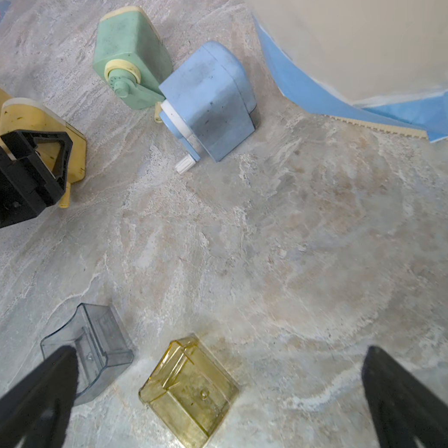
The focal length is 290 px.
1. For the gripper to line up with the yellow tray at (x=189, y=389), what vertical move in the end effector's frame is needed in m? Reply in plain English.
In the eye-in-hand camera, the up/down gap between the gripper's aim and the yellow tray is 0.151 metres down.
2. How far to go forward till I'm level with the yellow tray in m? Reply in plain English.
In the pointing direction, the distance still to close between the jaws and the yellow tray is 0.085 metres.
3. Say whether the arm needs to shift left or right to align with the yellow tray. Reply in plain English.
The yellow tray is positioned to the gripper's left.
